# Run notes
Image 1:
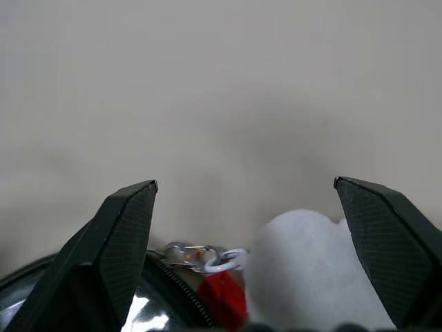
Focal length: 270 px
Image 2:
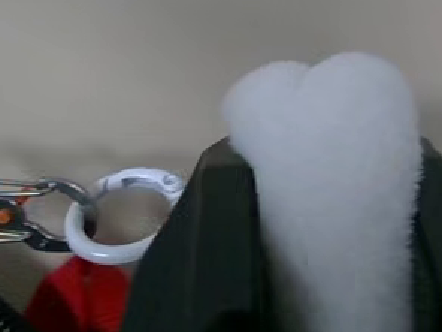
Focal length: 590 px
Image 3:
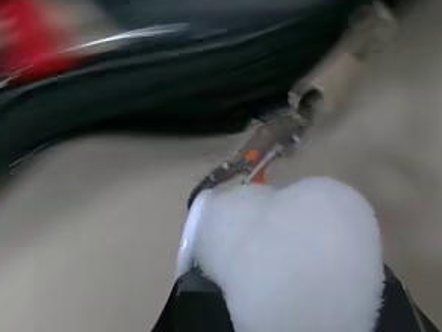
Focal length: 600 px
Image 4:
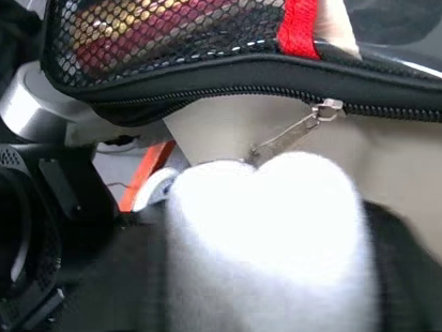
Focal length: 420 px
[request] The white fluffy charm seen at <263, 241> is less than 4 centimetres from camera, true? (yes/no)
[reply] No.
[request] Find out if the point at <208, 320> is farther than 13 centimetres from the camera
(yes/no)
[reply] No.
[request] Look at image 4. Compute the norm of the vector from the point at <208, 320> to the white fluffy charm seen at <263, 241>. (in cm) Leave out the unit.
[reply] 1.7
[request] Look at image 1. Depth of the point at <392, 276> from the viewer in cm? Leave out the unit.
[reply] 7.1
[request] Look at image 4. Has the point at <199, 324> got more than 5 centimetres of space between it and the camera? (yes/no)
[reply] Yes.
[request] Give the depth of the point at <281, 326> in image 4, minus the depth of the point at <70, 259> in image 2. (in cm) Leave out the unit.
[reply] -4.2
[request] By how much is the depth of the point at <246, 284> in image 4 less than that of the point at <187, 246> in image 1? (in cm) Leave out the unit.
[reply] 8.0
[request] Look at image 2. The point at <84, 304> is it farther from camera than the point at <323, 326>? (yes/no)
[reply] Yes.
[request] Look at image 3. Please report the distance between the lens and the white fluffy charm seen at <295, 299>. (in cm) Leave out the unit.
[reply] 6.7
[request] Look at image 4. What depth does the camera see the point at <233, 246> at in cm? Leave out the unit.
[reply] 7.5
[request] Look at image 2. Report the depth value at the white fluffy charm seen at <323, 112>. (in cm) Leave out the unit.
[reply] 7.0
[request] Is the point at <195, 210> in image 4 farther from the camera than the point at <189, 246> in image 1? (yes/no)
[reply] No.
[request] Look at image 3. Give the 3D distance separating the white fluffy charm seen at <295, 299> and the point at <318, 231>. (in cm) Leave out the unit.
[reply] 0.8
